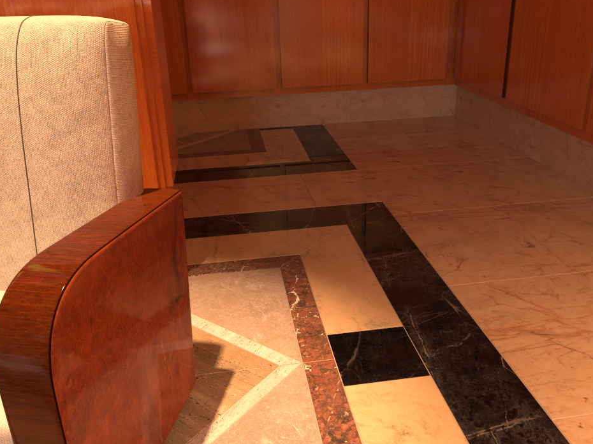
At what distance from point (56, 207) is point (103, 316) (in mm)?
355

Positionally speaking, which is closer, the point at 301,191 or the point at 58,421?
the point at 58,421

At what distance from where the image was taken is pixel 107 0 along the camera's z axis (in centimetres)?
165

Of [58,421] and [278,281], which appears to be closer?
[58,421]

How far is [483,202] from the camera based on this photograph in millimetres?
2684

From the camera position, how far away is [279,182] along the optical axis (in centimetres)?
304

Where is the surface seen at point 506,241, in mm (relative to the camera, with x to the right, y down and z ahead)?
(855, 80, 2298)

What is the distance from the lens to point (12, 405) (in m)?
0.91

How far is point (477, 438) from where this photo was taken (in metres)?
1.35

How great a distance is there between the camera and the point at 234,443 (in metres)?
1.36

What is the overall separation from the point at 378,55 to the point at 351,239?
210cm

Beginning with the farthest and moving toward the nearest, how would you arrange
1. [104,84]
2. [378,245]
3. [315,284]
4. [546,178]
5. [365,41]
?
[365,41] > [546,178] > [378,245] > [315,284] > [104,84]

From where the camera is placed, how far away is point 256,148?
12.0ft

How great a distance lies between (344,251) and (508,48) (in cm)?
197

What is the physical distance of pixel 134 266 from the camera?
112cm

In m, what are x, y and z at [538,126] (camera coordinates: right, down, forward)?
(1.37, -0.54, 3.18)

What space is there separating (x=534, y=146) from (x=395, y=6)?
142 centimetres

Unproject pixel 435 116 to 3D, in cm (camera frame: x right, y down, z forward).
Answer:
(106, -81, 430)

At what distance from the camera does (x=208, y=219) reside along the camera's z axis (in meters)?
2.61

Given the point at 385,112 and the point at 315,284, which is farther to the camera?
the point at 385,112

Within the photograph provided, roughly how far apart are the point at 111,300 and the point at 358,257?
131cm

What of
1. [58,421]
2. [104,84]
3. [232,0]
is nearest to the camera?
[58,421]

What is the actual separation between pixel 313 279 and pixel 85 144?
1075mm
